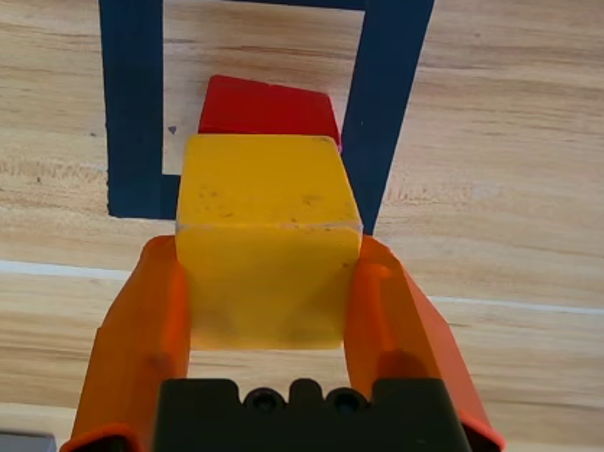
Estimate the yellow cube at (263, 238)'s real width, not how big it looks in the image.
[1] 20 mm [2] 41 mm
-> 2
which is nearer, the red cube at (268, 109) or the yellow cube at (263, 238)
[1] the yellow cube [2] the red cube
-> 1
Please determine how far apart the black tape square at (133, 83) and the yellow cube at (263, 238) are.
[1] 43 mm [2] 131 mm [3] 91 mm [4] 63 mm
-> 3
